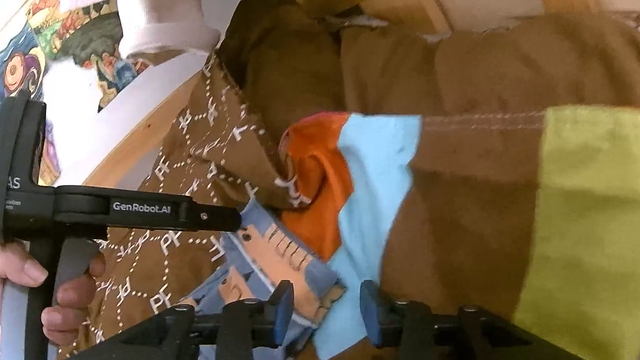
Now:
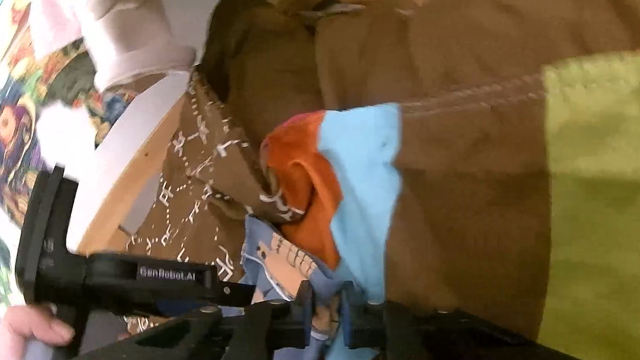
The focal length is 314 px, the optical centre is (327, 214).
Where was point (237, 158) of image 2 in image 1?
[254, 143]
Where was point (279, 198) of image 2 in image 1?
[292, 185]
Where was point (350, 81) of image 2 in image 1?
[371, 90]
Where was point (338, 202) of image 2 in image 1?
[348, 195]
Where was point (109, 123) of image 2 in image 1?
[116, 90]
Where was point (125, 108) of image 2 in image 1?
[134, 78]
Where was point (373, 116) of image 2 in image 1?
[394, 124]
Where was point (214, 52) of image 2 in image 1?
[235, 39]
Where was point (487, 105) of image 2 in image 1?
[496, 128]
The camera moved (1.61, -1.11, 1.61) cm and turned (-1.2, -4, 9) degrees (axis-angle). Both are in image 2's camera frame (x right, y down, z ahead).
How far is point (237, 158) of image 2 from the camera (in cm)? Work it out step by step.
Match in image 1: (254, 143)
Lens distortion: small
Without the rotation = (254, 143) rotated by (1.2, 4, -9) degrees = (266, 148)
Shift in x = 266 − 237 = 29 px
Pixels from centre = 266 − 327 = -61 px
Depth = (focal length × move right − pixels from centre × move ahead) ÷ shift = (314 × 1.61 − (-61) × 1.61) ÷ 29 = (505.54 − (-98.21)) ÷ 29 = 603.75 ÷ 29 = 20.8 cm
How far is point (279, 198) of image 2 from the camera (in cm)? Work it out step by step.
Match in image 1: (292, 185)
Lens distortion: small
Without the rotation = (292, 185) rotated by (1.2, 4, -9) degrees = (309, 183)
Shift in x = 309 − 279 = 30 px
Pixels from centre = 309 − 327 = -18 px
Depth = (focal length × move right − pixels from centre × move ahead) ÷ shift = (314 × 1.61 − (-18) × 1.61) ÷ 30 = (505.54 − (-28.98)) ÷ 30 = 534.52 ÷ 30 = 17.8 cm
